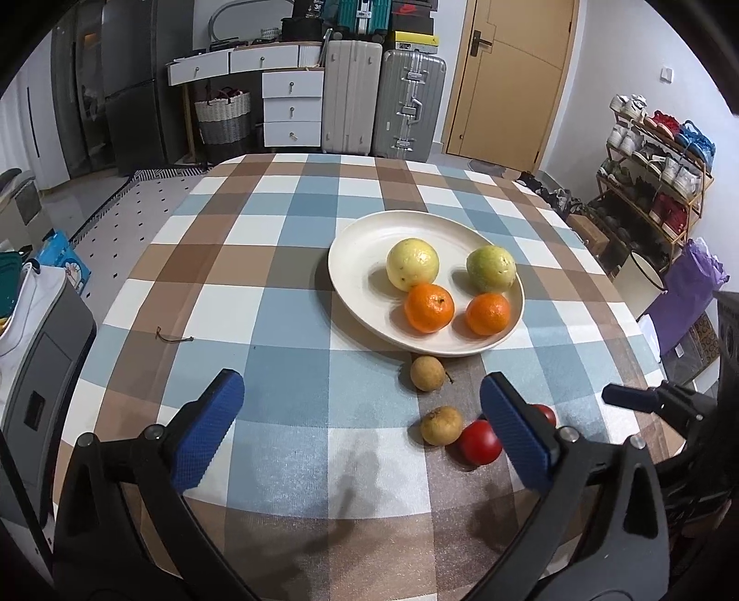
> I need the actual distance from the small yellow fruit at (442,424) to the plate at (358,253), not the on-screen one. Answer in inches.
Roughly 7.5 inches.
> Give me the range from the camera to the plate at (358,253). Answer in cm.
Roughly 29.7 centimetres from the viewpoint.
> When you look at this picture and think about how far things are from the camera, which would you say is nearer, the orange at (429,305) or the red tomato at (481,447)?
The red tomato is nearer.
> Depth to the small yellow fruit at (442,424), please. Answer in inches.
It's 6.3 inches away.
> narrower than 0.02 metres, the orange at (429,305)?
no
